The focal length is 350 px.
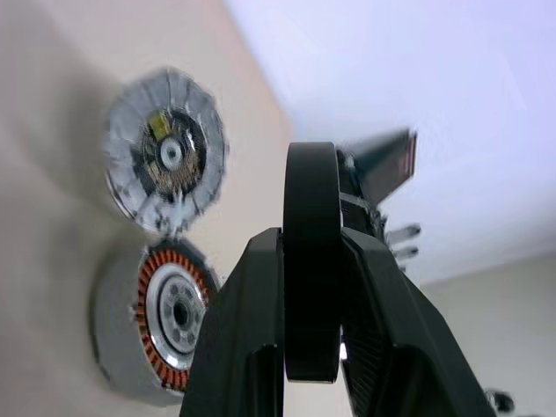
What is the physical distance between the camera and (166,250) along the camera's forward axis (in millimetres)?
210

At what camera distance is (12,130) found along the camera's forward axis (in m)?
0.16

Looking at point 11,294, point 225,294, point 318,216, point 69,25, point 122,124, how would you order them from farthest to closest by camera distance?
1. point 69,25
2. point 122,124
3. point 11,294
4. point 318,216
5. point 225,294

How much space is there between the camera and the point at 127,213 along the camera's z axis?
0.583 feet

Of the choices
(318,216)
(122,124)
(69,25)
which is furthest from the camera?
(69,25)

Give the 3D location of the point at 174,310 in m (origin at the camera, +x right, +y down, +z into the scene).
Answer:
(-0.058, 0.057, 0.193)

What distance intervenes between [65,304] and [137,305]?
0.105ft

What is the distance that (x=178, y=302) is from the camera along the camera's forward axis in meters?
0.20

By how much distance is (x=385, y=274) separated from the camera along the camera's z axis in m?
0.07

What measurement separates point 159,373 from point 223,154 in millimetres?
142

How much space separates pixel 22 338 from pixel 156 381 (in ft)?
0.19

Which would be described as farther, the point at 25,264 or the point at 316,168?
the point at 25,264

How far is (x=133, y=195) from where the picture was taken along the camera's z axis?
180 mm

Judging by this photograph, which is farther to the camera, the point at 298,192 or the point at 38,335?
the point at 38,335

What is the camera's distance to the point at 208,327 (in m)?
0.06

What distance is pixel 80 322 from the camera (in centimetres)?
16.0

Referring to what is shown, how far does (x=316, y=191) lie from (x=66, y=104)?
0.17 meters

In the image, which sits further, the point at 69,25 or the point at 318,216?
the point at 69,25

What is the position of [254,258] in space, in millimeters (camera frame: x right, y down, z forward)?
(-5, 11, 75)

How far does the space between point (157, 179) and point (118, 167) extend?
1.14 inches

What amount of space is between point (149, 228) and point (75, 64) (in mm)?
115

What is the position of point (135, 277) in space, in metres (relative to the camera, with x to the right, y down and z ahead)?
(-0.068, 0.033, 0.165)

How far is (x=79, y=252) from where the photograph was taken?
173mm
